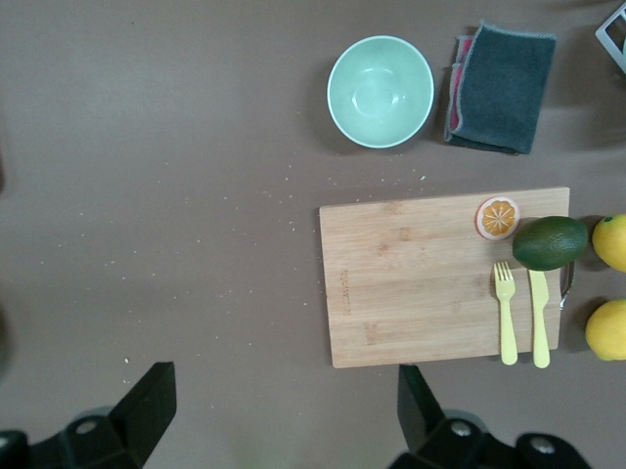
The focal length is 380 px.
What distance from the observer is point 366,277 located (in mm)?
516

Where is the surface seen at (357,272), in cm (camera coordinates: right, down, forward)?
(5.7, 4.9, 51.4)

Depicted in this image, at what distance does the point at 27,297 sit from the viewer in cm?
54.2

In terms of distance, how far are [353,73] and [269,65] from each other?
106 millimetres

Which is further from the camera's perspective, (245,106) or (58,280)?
(58,280)

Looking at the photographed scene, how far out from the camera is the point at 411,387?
0.128 metres

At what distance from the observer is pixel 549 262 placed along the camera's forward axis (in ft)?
1.487

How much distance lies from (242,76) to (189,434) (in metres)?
0.541

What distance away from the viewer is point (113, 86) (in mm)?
473

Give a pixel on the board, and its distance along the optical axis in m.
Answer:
(429, 278), 0.517 m

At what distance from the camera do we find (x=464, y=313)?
1.737ft

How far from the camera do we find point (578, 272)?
1.734ft

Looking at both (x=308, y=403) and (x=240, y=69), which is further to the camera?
(x=308, y=403)

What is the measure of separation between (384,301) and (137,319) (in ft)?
1.176

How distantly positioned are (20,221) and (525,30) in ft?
2.309

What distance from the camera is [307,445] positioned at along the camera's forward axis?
600 millimetres

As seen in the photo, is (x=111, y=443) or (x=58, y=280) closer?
(x=111, y=443)

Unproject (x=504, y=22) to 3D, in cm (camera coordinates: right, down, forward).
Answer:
(22.9, -25.9, 45.5)
